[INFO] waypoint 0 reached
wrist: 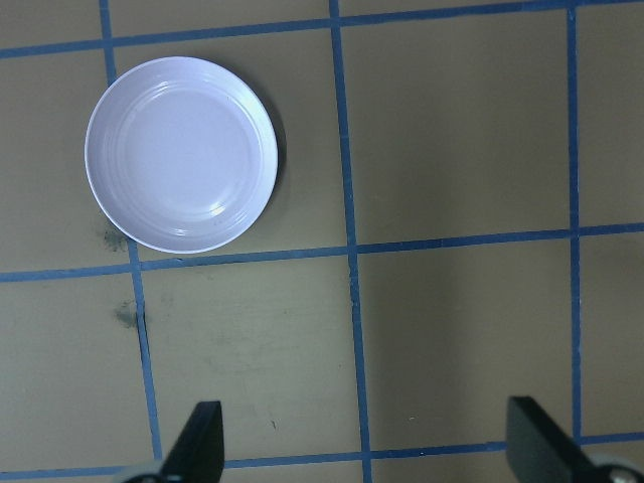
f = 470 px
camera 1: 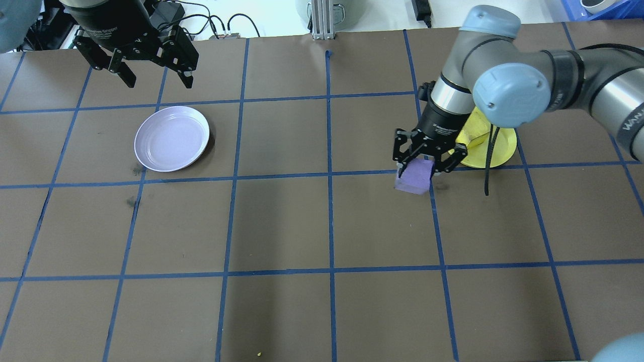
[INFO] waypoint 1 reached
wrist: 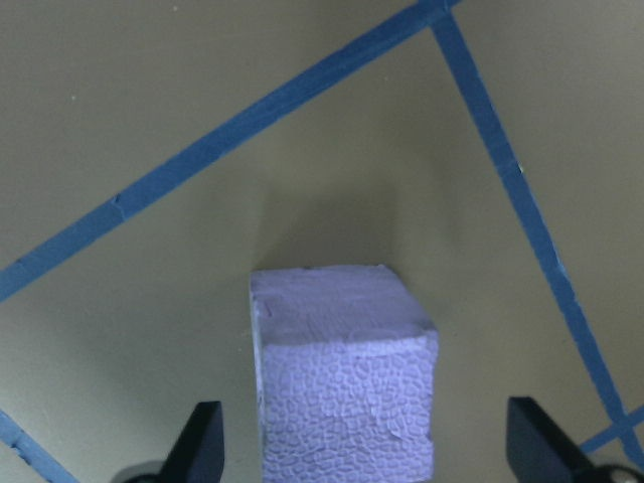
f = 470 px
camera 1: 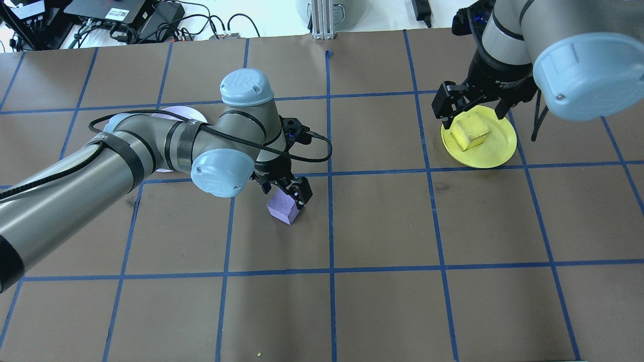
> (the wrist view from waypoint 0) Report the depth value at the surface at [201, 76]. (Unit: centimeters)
47.8 centimetres
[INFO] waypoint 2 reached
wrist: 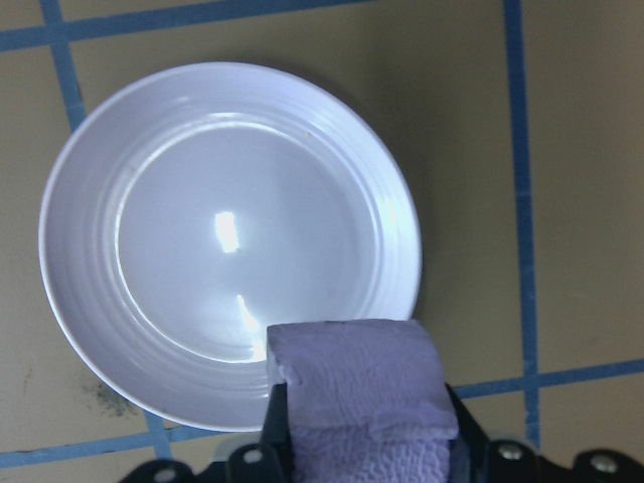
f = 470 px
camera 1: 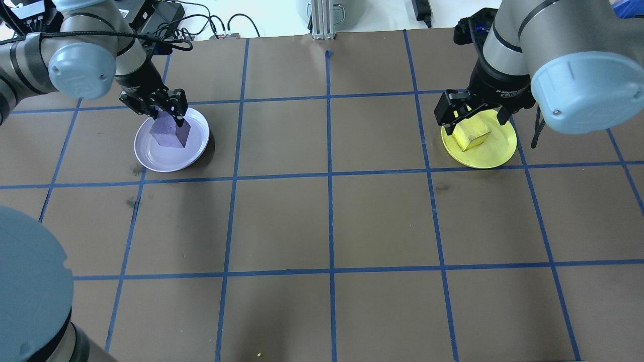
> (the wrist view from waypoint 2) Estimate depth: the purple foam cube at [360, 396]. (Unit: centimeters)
13.6 centimetres
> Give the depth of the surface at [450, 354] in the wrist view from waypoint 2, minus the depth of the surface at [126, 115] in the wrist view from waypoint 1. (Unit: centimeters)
12.0 centimetres
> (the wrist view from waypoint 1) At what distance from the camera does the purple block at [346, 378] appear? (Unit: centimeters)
13.9 centimetres
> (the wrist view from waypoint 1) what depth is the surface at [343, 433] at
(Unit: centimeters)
14.4 centimetres
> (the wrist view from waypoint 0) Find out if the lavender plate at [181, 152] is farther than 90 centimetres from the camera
nope
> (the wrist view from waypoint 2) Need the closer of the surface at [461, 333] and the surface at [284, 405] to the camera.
the surface at [284, 405]
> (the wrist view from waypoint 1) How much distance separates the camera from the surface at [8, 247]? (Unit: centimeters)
17.7 centimetres
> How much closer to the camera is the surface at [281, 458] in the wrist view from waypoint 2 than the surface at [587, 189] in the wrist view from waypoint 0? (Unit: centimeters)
37.9 centimetres
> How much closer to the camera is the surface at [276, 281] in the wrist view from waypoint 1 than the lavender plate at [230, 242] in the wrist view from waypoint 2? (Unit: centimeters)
8.2 centimetres
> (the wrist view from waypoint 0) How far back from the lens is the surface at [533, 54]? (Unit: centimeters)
48.1 centimetres
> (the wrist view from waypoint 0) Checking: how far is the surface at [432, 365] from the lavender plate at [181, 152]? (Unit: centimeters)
36.0 centimetres
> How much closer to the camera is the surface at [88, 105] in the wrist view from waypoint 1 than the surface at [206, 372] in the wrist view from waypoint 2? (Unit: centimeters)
10.9 centimetres
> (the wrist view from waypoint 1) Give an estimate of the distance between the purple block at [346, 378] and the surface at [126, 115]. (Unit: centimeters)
12.2 centimetres
